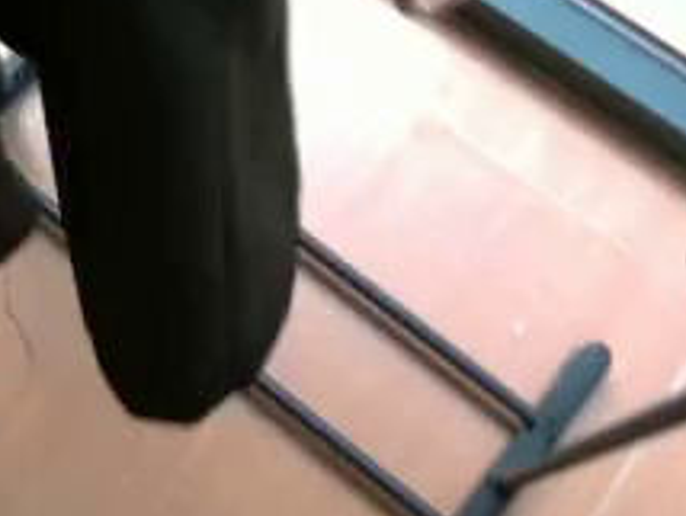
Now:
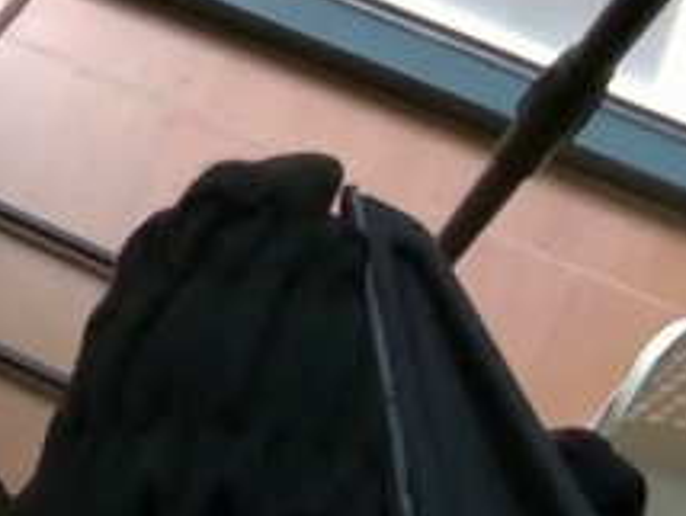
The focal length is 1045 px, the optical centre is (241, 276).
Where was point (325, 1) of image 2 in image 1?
[614, 37]
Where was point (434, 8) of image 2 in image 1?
out of view
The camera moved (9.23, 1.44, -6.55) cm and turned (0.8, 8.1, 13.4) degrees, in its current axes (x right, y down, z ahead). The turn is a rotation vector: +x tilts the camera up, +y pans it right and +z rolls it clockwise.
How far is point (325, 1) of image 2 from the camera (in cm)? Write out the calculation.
Same point in image 1: (614, 37)
Lens distortion: small
Corrected for the turn = (614, 37) rotated by (-0.8, -8.1, -13.4) degrees = (394, 0)
Parallax in x = 394 - 325 = 69 px
Pixels from centre = 394 - 241 = 153 px
Depth = (focal length * move right - pixels from centre * move ahead) / parallax = (1045 * 9.23 - 153 * (-6.55)) / 69 = (9645.35 - (-1002.15)) / 69 = 10647.5 / 69 = 154.3 cm
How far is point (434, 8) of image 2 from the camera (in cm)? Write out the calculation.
Same point in image 1: out of view, so can't triangulate
Depth by eye: about 151.4 cm
